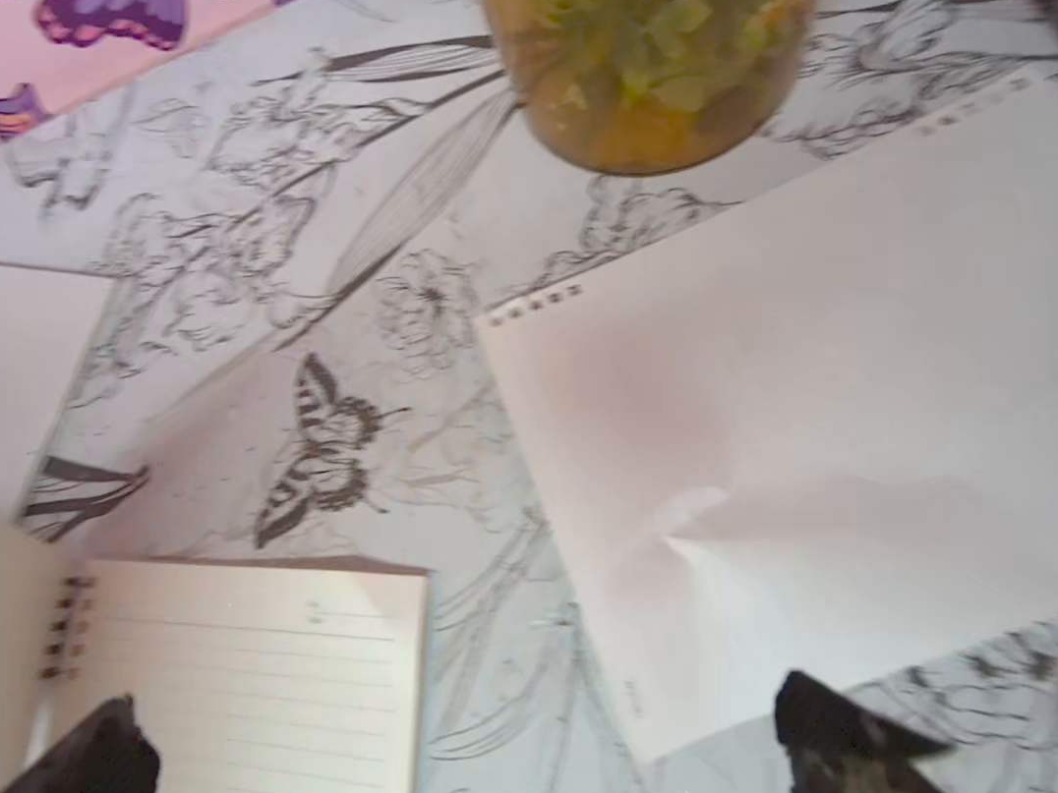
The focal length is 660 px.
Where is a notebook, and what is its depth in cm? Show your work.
Location: (941, 395)
Opposite edges: (860, 150), (1032, 621)
Size in the image = √((1032 - 860)² + (621 - 150)²) = 501 px
True size ≈ 18.1 cm
Depth = focal length · true size / size in the image = 660 · 18.1 / 501 = 23.8 cm
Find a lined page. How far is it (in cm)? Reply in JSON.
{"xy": [265, 665], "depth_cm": 29.3}
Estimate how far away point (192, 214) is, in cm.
40.4
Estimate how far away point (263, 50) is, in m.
0.437
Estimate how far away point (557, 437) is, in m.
0.288
